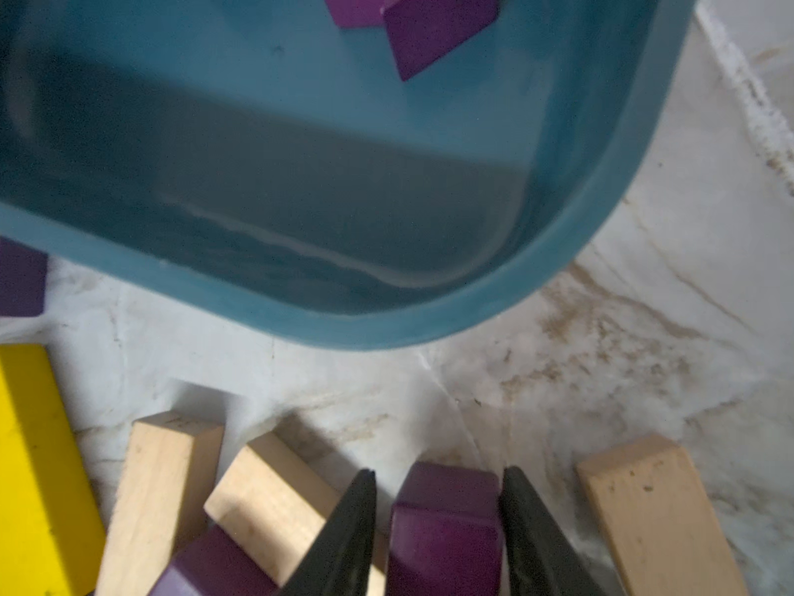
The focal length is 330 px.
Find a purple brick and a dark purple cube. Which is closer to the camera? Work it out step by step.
Purple brick: at (444, 559), depth ~ 7.0 cm
Dark purple cube: at (210, 569), depth ~ 9.6 cm
Compare the depths: 7.0 < 9.6
Closer to the camera: purple brick
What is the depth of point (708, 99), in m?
0.116
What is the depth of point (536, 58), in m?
0.120
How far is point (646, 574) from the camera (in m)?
0.092
